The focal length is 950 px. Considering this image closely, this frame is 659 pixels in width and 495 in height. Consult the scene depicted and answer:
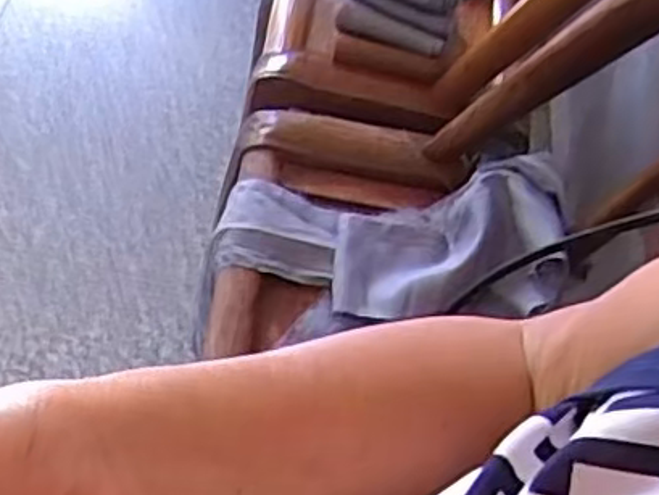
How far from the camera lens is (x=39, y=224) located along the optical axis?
1.128 m

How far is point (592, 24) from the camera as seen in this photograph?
71.2 centimetres

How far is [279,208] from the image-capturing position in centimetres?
77.7

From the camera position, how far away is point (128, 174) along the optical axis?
1.221m

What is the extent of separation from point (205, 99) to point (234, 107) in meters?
0.048

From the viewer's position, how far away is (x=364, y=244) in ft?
2.501

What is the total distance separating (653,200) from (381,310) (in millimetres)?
202

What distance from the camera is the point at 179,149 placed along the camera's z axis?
1.260m

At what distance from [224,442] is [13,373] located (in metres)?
0.759

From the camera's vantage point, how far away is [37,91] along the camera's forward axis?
4.186ft

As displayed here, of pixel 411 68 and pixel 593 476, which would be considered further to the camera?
pixel 411 68

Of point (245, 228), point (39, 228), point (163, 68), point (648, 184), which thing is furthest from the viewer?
point (163, 68)

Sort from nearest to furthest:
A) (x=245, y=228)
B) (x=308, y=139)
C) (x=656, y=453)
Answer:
(x=656, y=453)
(x=245, y=228)
(x=308, y=139)

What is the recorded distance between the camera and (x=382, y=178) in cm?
82.7

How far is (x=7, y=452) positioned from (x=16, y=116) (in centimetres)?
107.5

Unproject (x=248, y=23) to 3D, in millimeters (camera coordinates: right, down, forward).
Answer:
(-128, -353, 1490)

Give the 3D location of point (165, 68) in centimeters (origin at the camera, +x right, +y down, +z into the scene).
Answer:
(-24.1, -26.3, 137.2)

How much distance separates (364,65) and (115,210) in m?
0.417

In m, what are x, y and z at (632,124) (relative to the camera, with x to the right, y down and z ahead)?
(0.335, -0.136, 1.097)

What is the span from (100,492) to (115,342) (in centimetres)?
80.3

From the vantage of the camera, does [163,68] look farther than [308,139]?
Yes

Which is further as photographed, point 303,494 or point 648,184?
point 648,184

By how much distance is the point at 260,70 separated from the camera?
2.947ft
